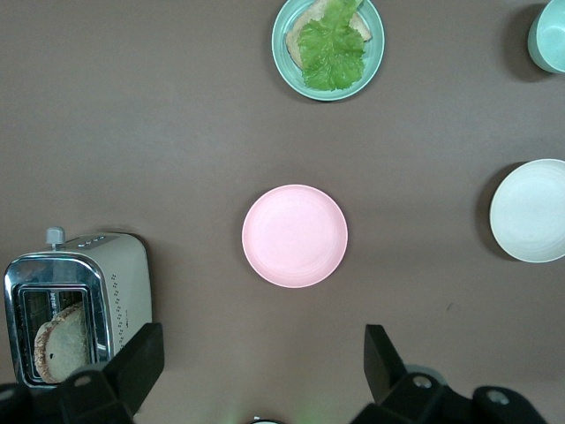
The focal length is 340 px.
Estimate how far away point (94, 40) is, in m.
0.620
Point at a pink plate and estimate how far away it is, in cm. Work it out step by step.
Location: (294, 236)
Endpoints: (242, 236), (348, 236)
Apparent size = 348 - 242 = 106 px
Physical size ≈ 20.0 cm
Distance = focal length · physical size / apparent size = 340 · 20.0 / 106 = 64.2 cm
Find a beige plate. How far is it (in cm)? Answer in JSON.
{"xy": [530, 209], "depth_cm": 65.5}
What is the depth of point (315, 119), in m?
0.640
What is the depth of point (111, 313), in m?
0.523
